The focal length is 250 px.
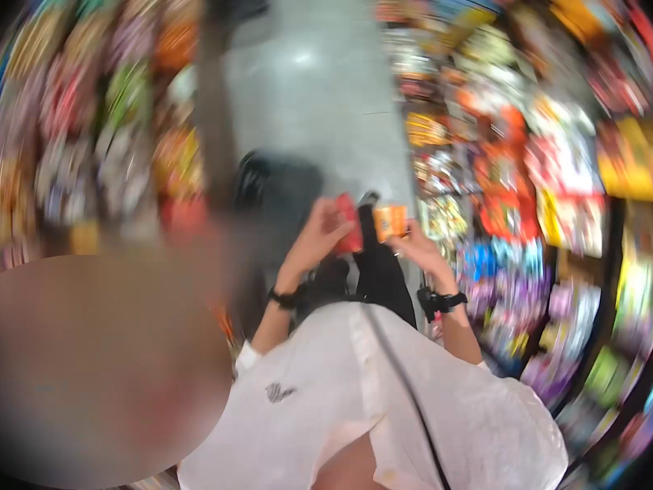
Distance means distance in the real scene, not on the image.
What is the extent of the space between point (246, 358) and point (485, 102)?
3.426 ft

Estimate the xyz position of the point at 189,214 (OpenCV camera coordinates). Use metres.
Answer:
(-0.511, -0.108, 0.838)

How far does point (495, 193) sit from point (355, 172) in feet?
2.596

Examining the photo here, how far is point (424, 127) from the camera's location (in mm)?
1253

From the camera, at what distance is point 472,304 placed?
3.528 ft

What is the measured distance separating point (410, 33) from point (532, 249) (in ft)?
4.235

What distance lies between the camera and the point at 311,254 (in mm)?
464

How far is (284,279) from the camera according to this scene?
0.458 m

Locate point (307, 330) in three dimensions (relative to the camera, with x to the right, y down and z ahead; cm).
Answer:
(-3.1, 14.1, 39.6)

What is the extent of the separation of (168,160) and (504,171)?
1.181 m

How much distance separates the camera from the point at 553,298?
625 millimetres

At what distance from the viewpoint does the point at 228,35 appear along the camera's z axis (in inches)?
69.55

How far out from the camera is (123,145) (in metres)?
0.576

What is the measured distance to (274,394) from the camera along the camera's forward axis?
0.273 metres

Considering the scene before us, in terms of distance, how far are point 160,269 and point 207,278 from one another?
7.64 inches

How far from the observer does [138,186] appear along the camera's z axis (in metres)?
0.645

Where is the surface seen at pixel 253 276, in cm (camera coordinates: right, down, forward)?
(-36.0, 15.6, 120.3)

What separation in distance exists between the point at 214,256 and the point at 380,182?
101.5cm
